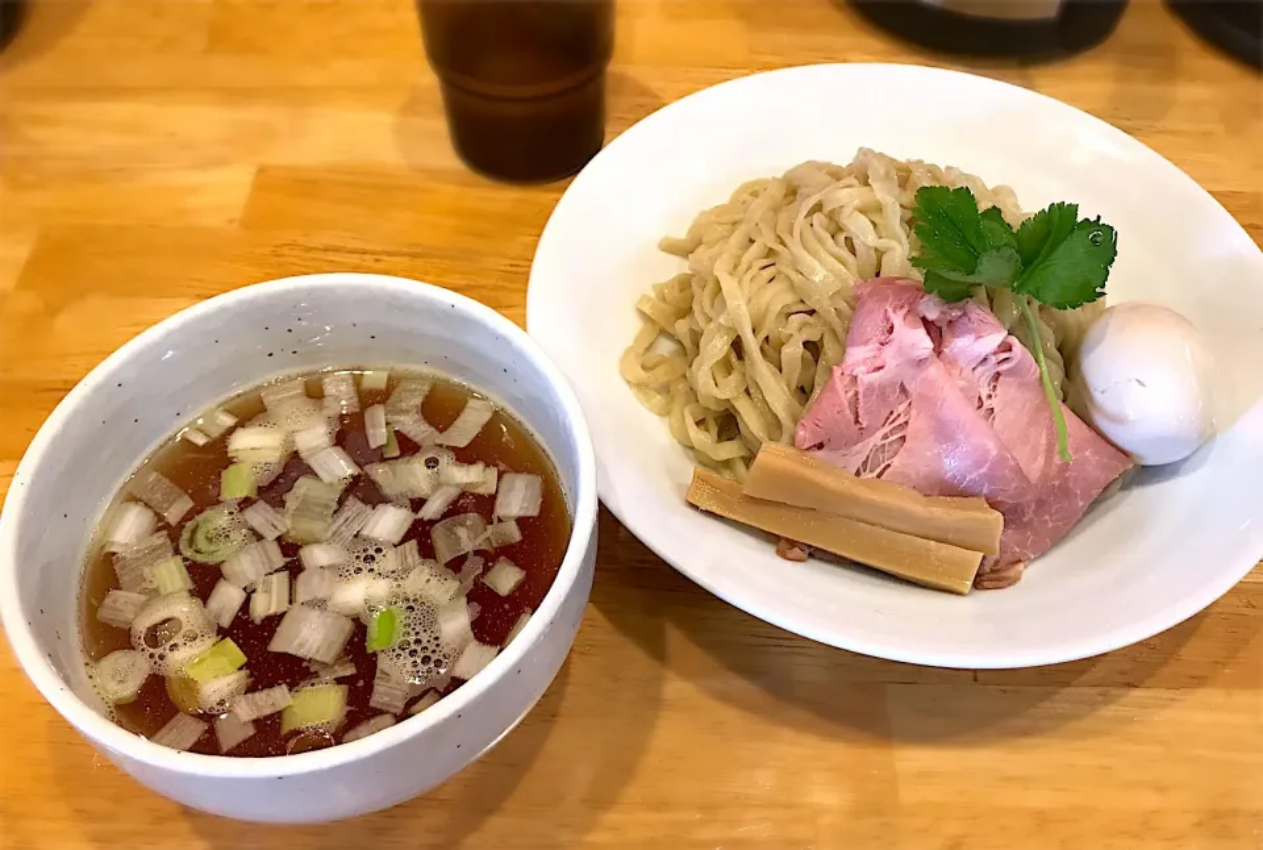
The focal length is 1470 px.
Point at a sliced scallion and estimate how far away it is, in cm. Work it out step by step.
Pixel: (312, 633)
Opposite edges: (272, 636), (353, 629)
Size in the image = sqrt((353 - 272)^2 + (636 - 629)^2) = 81 px
True size ≈ 2.0 cm
Distance = focal length * true size / size in the image = 1470 * 2.0 / 81 = 36.3 cm
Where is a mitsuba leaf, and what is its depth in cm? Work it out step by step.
Pixel: (1072, 267)
Opposite edges: (1034, 298), (1116, 233)
Size in the image = sqrt((1116 - 1034)^2 + (298 - 233)^2) = 105 px
True size ≈ 3.2 cm
Distance = focal length * true size / size in the image = 1470 * 3.2 / 105 = 44.8 cm
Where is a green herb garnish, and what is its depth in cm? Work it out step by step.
Pixel: (1015, 262)
Opposite edges: (917, 201), (1088, 301)
Size in the image = sqrt((1088 - 917)^2 + (301 - 201)^2) = 198 px
True size ≈ 6.1 cm
Distance = focal length * true size / size in the image = 1470 * 6.1 / 198 = 45.3 cm
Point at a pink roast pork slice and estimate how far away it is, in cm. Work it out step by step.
Pixel: (955, 415)
Opposite edges: (847, 341), (1087, 507)
Size in the image = sqrt((1087 - 847)^2 + (507 - 341)^2) = 292 px
True size ≈ 9.1 cm
Distance = focal length * true size / size in the image = 1470 * 9.1 / 292 = 45.8 cm
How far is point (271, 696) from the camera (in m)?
0.366
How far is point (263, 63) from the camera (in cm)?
63.5
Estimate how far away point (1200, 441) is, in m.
0.462
